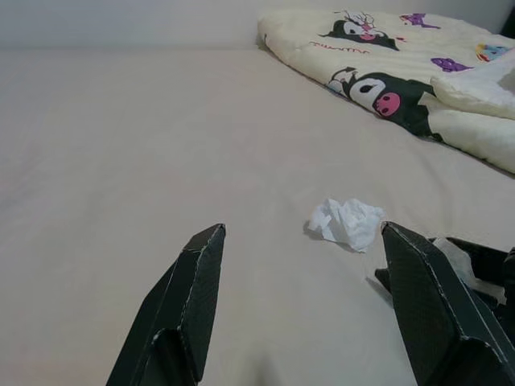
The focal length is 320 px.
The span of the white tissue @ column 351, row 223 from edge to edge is 5.7 centimetres.
